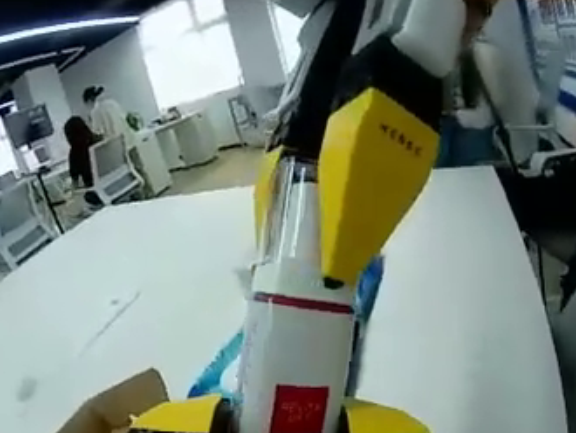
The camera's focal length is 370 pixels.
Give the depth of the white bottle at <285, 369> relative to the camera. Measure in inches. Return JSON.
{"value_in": 3.6}

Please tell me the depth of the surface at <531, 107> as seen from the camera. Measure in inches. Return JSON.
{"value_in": 56.0}

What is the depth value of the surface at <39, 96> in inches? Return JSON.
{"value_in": 184.5}

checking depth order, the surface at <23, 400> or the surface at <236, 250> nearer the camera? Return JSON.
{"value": "surface at <23, 400>"}

